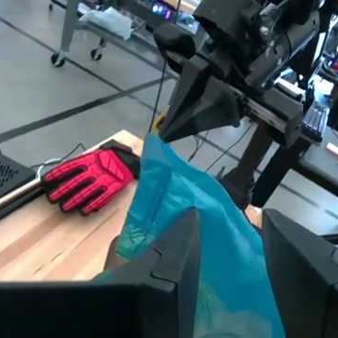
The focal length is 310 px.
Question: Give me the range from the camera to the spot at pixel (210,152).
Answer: 2.79m

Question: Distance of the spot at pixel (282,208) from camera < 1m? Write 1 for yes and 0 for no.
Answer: 0

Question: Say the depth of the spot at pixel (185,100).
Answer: 0.29m

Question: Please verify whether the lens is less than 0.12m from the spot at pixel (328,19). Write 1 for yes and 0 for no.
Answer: 0

